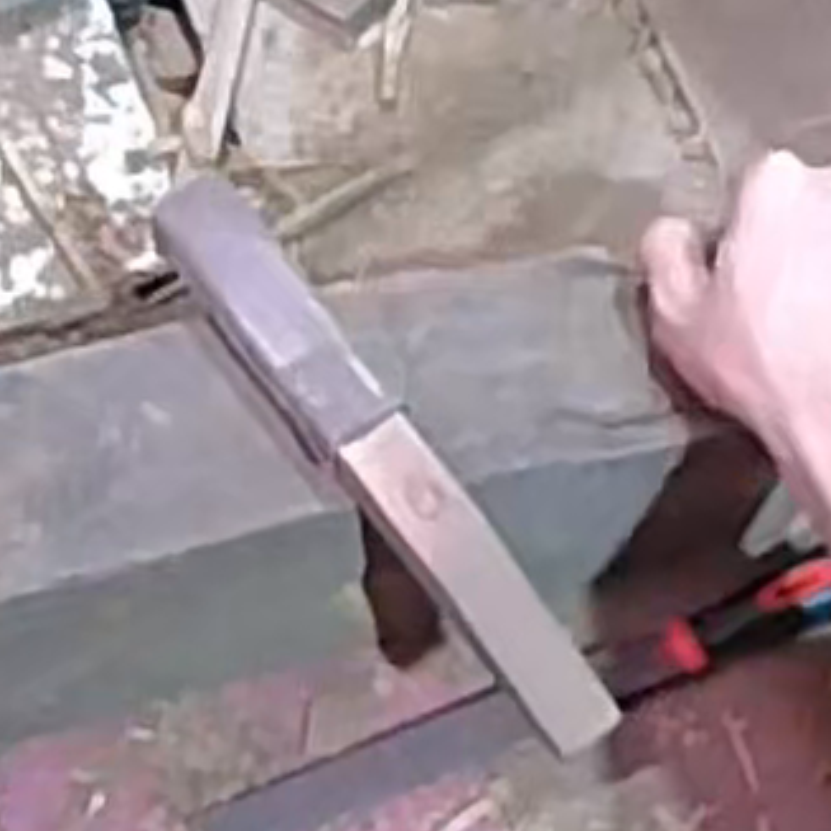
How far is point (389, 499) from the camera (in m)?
0.568
